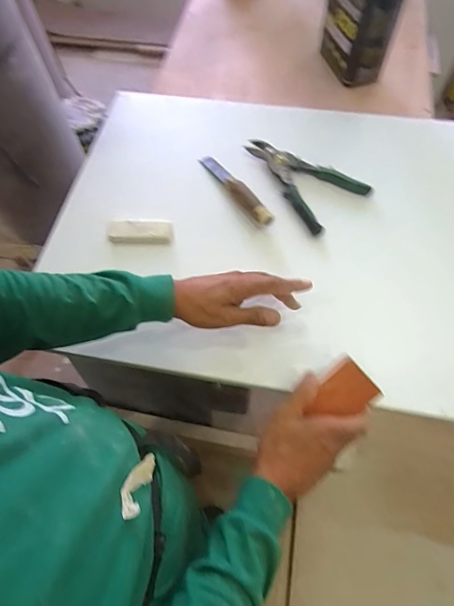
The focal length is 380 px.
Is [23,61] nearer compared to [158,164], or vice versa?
[158,164]

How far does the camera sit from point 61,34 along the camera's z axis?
5.894 feet

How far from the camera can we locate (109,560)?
0.280m

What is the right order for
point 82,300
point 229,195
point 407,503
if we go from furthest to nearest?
point 407,503, point 229,195, point 82,300

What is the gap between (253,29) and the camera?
0.947 m

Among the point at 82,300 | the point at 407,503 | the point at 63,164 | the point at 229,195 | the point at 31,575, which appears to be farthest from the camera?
the point at 407,503

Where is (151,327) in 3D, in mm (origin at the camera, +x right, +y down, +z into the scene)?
(-116, 38, 580)

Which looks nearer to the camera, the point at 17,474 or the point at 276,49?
the point at 17,474

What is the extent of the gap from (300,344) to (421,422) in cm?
111.9

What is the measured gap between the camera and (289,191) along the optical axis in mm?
669

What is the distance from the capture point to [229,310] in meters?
0.483

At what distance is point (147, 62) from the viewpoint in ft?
5.893

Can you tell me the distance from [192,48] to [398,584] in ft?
5.460

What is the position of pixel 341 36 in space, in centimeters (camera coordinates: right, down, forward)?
(24.2, -56.3, 79.7)

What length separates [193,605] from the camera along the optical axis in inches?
13.56

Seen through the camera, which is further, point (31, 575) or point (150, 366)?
point (150, 366)

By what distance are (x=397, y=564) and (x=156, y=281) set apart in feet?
4.362

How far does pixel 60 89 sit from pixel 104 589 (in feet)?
4.873

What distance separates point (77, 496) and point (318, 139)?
75.6 cm

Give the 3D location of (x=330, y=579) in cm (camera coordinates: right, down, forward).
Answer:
(34.4, 92.2, 125.9)

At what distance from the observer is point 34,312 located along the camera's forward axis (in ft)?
1.393

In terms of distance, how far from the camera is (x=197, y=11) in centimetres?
98.6

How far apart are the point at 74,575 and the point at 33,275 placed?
31.6cm
